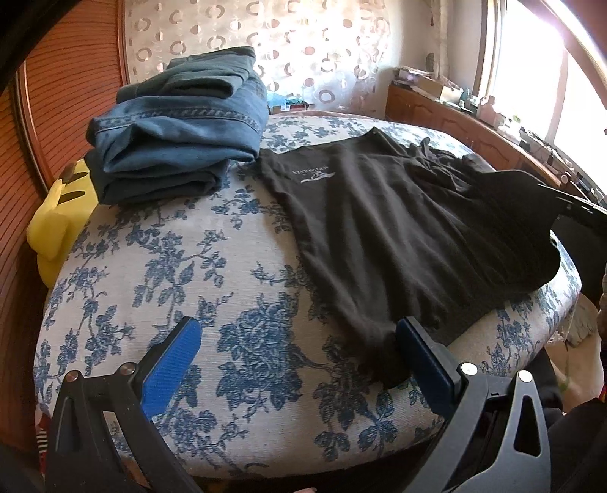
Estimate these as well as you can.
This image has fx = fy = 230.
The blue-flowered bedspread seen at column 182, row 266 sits 15.4 cm from the camera.
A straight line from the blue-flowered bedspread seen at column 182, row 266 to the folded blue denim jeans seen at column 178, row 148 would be 9.5 cm long.
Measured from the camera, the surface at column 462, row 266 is 15.4 cm away.
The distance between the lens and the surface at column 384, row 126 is 39.4 cm.
